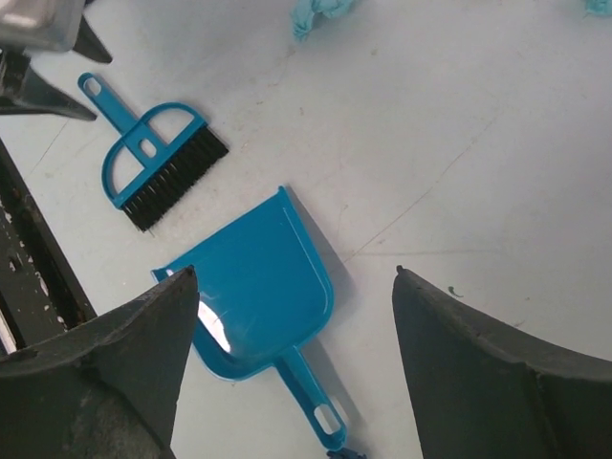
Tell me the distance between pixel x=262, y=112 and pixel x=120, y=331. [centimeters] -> 29.0
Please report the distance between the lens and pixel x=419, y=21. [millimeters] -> 341
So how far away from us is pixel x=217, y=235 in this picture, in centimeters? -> 33.9
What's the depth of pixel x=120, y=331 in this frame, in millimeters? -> 88
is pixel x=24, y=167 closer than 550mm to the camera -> yes
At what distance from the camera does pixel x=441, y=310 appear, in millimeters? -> 106
